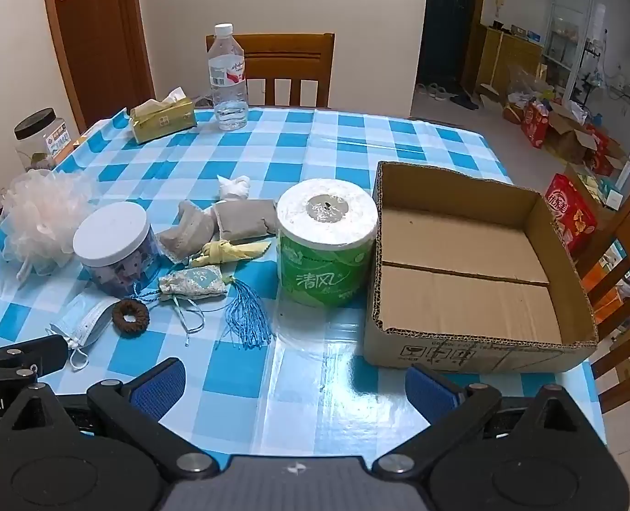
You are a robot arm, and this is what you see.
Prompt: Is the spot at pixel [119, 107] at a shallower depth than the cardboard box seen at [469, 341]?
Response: No.

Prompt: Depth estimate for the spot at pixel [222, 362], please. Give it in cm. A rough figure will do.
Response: 30 centimeters.

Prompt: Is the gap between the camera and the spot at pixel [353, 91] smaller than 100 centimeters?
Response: No.

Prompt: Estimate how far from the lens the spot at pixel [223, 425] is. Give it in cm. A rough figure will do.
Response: 26 centimeters.

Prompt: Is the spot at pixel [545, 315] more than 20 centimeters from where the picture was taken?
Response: Yes.

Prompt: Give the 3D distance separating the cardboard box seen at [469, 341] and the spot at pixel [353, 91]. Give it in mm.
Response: 2078 millimeters.

